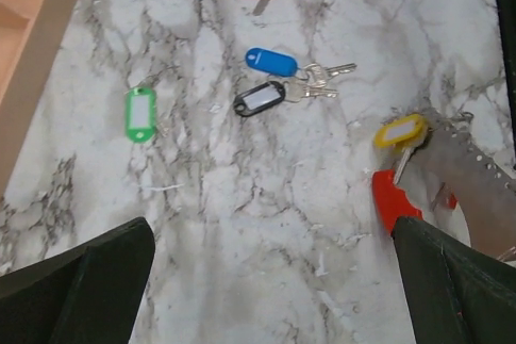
[request] From the camera's view, a person staring at the yellow-tagged key located at [404, 131] hears 'look at the black-tagged key located at [263, 97]'. Which way do they turn, right or left?
[reply] Left
[request] If x-coordinates increased from the right edge toward the left edge, would the yellow-tagged key located at [404, 131] have a higher x-coordinate than the black-tagged key located at [263, 97]?
[reply] No
